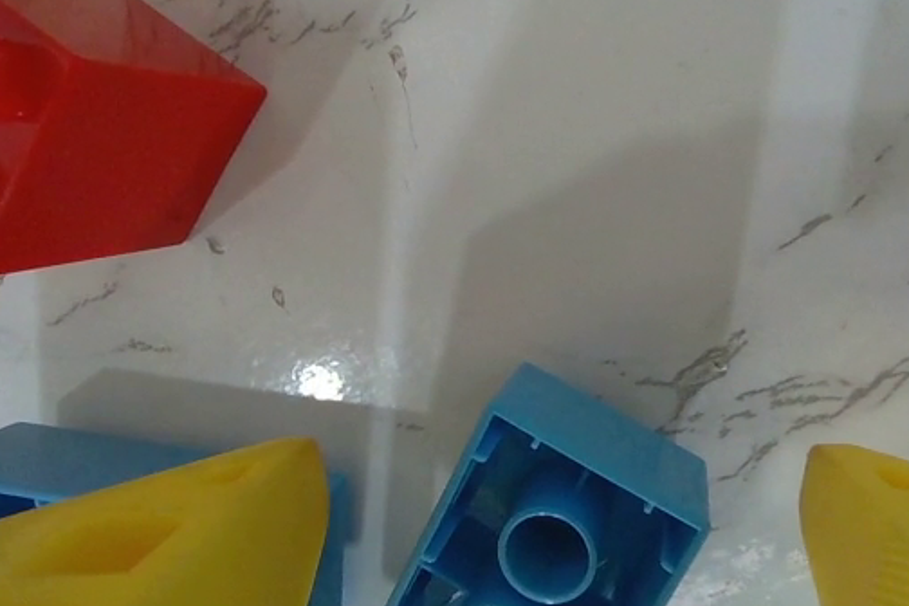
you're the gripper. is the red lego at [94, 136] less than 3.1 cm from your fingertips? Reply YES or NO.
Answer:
NO.
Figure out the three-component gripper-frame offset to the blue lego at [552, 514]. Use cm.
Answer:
Left: 0.2 cm / down: 0.0 cm / back: 0.5 cm.
